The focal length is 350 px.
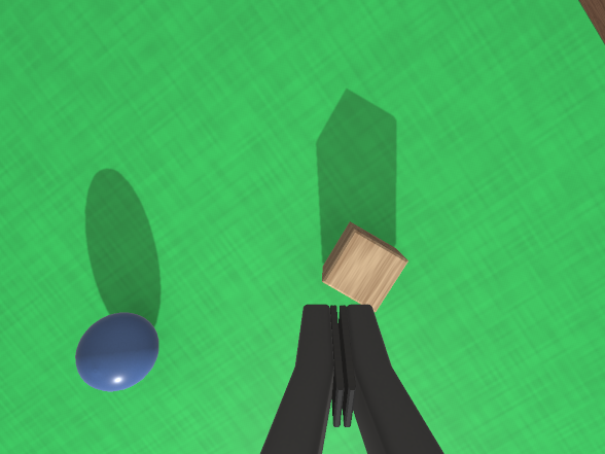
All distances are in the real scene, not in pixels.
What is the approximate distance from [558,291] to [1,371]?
35.8 centimetres

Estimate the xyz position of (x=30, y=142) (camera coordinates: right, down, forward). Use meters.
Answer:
(-0.165, -0.051, 0.211)

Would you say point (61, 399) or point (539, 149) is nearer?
point (539, 149)

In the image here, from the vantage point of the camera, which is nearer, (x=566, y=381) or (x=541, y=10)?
(x=541, y=10)

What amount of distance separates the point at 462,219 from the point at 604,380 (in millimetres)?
133

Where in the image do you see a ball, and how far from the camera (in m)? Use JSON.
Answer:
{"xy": [116, 351], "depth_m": 0.186}

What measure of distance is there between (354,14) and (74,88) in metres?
0.168

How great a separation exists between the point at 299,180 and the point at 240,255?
0.059 m

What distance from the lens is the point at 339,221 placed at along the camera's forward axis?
0.207 meters

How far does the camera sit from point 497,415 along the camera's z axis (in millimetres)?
219

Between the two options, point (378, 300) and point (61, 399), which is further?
point (61, 399)

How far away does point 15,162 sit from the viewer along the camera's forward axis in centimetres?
21.4

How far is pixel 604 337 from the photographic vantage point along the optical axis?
0.208 metres

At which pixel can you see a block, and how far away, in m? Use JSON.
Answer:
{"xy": [362, 267], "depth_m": 0.177}

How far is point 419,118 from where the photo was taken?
0.642 ft

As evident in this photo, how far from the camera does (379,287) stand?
179mm

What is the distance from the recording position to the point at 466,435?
0.729ft

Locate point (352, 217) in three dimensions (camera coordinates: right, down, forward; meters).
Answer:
(0.030, -0.006, 0.206)

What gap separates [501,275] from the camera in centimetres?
20.6
